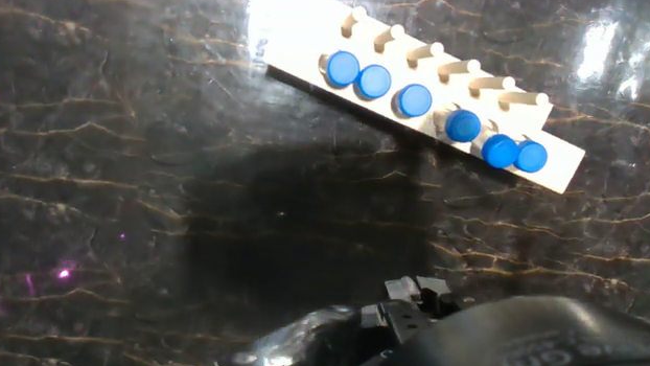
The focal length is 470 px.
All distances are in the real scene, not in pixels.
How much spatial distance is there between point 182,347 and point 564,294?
1.193 feet

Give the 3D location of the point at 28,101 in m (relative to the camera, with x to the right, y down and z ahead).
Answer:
(-0.251, -0.069, 0.407)

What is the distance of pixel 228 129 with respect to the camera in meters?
0.410

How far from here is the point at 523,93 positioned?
36.0cm

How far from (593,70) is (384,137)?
0.183m

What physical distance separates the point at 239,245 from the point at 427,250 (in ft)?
0.563

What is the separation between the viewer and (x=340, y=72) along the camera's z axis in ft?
1.051

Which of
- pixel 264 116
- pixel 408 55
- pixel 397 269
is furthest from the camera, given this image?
pixel 397 269

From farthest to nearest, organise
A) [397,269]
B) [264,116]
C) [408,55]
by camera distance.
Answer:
[397,269], [264,116], [408,55]

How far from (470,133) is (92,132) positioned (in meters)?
0.313

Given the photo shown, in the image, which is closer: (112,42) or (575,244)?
(112,42)

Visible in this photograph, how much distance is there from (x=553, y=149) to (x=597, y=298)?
160mm

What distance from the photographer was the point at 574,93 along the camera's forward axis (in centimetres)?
40.0

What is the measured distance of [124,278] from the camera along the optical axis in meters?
0.441

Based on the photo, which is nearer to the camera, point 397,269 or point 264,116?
point 264,116

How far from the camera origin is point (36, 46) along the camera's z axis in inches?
15.66

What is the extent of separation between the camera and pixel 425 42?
394 mm

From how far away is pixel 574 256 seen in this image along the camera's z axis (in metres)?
0.429

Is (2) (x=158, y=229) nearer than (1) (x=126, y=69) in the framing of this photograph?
No

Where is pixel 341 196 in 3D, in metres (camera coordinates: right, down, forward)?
(0.014, 0.012, 0.421)

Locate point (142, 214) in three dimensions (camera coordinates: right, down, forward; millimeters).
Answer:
(-163, 29, 428)

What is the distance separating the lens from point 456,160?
412 mm

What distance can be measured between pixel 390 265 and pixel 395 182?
0.078 meters
